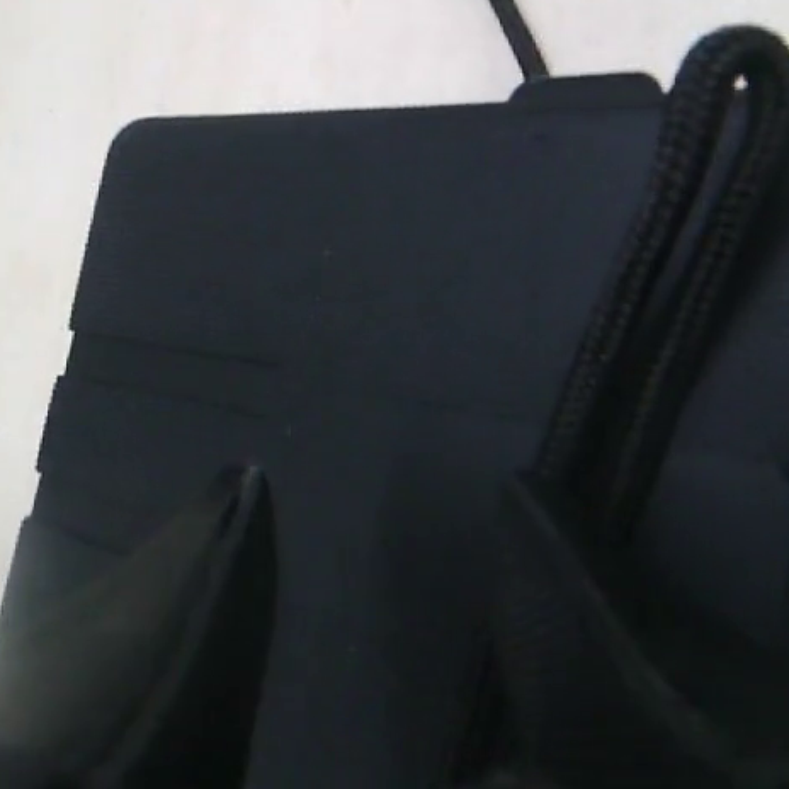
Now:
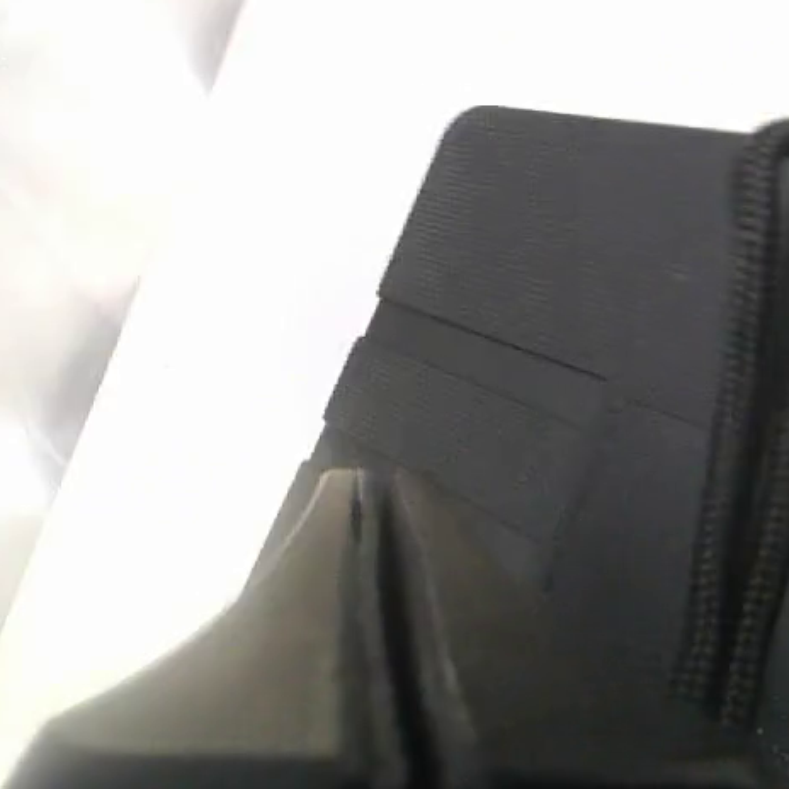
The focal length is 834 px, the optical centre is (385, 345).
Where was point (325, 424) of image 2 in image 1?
[41, 473]
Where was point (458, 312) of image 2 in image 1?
[144, 330]
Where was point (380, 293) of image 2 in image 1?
[72, 326]
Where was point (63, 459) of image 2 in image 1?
out of view
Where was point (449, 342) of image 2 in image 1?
[141, 362]
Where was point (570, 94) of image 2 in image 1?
[256, 100]
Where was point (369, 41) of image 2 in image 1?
[65, 78]
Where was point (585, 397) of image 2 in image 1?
[265, 387]
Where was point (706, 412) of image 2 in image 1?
[363, 377]
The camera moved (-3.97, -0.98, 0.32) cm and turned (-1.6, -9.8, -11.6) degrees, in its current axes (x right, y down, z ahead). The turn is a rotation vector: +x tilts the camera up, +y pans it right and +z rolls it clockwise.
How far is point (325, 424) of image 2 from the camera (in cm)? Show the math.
In image 1: (41, 473)
Lens distortion: small
Without the rotation = (41, 473) rotated by (1.6, 9.8, 11.6) degrees = (183, 389)
Parallax in x = 183 - 325 = -142 px
Pixels from centre = 183 - 385 = -202 px
Depth = (focal length * move right - pixels from centre * move ahead) / parallax = (834 * (-3.97) - (-202) * 0.32) / (-142) = (-3310.98 - (-64.64)) / (-142) = -3246.34 / (-142) = 22.9 cm
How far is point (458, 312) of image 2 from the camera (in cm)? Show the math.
In image 1: (144, 330)
Lens distortion: small
Without the rotation = (144, 330) rotated by (1.6, 9.8, 11.6) degrees = (301, 275)
Parallax in x = 301 - 458 = -157 px
Pixels from centre = 301 - 385 = -84 px
Depth = (focal length * move right - pixels from centre * move ahead) / parallax = (834 * (-3.97) - (-84) * 0.32) / (-157) = (-3310.98 - (-26.88)) / (-157) = -3284.1 / (-157) = 20.9 cm
